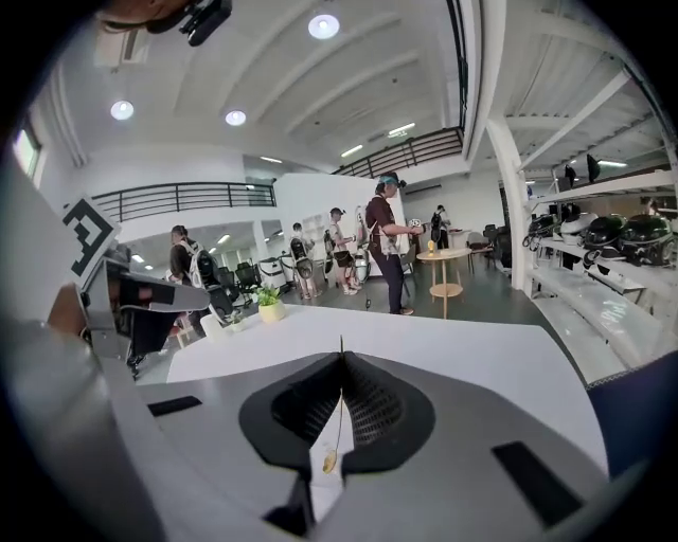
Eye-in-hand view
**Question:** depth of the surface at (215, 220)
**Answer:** 4.25 meters

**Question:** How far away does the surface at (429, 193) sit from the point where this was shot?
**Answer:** 5.51 meters

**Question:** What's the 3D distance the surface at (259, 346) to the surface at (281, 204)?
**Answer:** 6.38 meters

